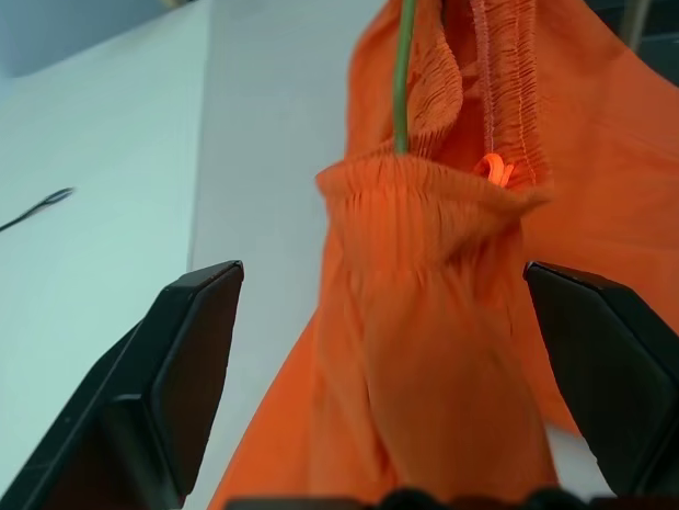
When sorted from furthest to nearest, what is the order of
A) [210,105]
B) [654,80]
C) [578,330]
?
[210,105], [654,80], [578,330]

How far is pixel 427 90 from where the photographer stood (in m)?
0.118

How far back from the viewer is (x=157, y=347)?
0.066 meters

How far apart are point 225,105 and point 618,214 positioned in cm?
38.2

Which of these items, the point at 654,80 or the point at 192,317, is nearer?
the point at 192,317

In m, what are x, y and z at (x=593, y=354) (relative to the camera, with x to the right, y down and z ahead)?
(0.047, 0.019, 0.079)

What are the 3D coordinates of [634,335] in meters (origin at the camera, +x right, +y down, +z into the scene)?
(0.048, 0.013, 0.069)

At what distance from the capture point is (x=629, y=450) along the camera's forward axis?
7.0cm

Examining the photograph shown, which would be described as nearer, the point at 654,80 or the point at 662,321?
the point at 662,321

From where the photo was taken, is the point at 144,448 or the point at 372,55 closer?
the point at 144,448

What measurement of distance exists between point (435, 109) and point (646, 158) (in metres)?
0.208

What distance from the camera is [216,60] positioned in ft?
1.702

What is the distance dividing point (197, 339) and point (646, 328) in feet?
0.248

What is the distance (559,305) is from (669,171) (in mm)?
214

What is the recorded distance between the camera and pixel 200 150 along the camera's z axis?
16.86 inches

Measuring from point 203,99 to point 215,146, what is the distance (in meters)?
0.092

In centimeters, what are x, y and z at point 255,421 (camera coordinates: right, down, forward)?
(-4.6, 9.0, 23.3)

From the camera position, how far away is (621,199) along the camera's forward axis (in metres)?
0.244

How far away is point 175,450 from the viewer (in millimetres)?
67

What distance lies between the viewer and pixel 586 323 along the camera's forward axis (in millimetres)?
81

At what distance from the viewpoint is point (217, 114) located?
455 mm

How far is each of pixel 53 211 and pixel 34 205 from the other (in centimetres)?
3.9

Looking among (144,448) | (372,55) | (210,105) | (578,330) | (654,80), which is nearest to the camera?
(144,448)
